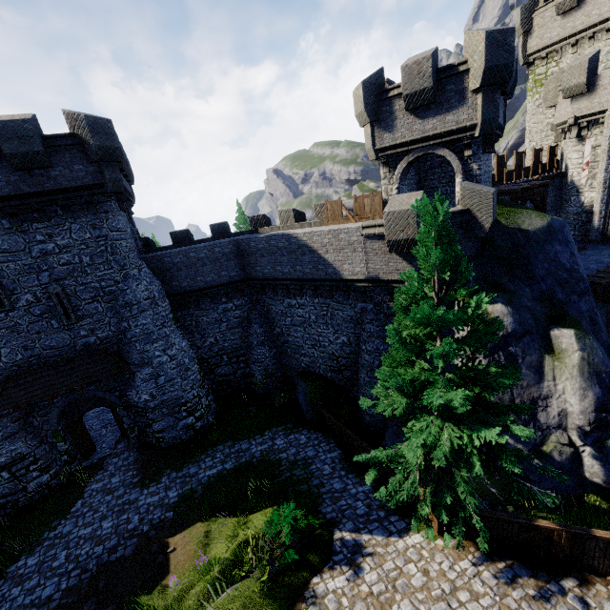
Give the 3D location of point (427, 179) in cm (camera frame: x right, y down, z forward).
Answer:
(782, -800, 1947)

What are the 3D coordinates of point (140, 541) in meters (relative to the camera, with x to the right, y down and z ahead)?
(-6.81, 9.81, 12.63)

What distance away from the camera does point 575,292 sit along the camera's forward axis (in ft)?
45.8

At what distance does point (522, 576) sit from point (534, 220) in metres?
13.6

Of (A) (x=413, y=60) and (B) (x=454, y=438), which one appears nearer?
(B) (x=454, y=438)

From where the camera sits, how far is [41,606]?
10922mm

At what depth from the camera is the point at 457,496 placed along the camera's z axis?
8789 mm

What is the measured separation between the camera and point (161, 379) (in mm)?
17078

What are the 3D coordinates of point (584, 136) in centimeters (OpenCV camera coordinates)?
(1915, -1151, 2088)

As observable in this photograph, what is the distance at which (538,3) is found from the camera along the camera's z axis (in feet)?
78.4

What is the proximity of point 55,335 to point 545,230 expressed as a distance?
24.2 m

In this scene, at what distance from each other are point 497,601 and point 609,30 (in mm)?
33700

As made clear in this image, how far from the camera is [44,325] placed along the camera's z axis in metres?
15.1

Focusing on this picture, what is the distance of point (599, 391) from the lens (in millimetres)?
11766

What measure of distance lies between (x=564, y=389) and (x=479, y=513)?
21.8 ft

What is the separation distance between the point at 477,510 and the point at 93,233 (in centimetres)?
1899

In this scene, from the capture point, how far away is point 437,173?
19.0 m

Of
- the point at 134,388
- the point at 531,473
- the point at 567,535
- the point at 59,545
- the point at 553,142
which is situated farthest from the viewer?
the point at 553,142

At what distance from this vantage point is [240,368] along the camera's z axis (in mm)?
21859

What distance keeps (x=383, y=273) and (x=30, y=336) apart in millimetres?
17394

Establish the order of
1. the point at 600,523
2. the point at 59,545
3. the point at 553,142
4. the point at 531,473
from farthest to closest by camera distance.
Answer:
1. the point at 553,142
2. the point at 59,545
3. the point at 531,473
4. the point at 600,523

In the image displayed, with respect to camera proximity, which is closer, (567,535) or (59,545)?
(567,535)
